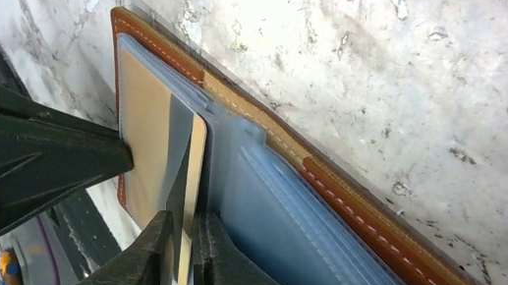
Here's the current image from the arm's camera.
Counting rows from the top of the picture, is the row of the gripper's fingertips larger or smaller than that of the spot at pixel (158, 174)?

Larger.

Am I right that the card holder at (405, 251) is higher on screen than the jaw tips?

No.

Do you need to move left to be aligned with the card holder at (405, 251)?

No.

